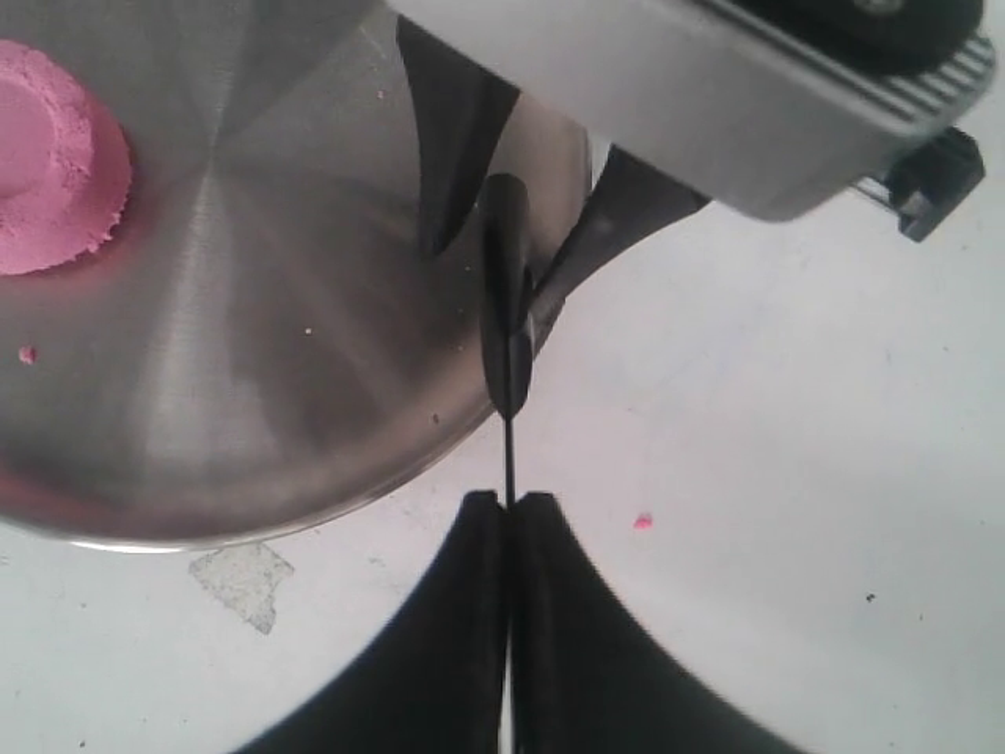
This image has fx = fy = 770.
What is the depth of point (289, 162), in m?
0.27
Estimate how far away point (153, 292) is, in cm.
25.6
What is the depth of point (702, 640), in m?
0.26
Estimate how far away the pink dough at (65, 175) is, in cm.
22.9
